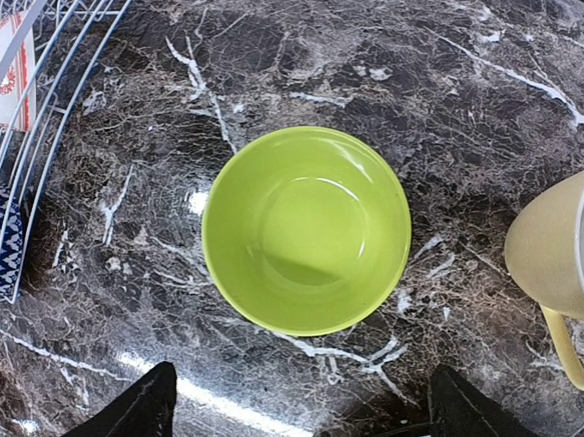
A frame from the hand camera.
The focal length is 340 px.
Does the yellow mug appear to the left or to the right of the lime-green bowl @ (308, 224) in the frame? right
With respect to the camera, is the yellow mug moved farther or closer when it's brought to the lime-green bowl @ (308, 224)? farther
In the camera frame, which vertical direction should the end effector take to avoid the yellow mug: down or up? down
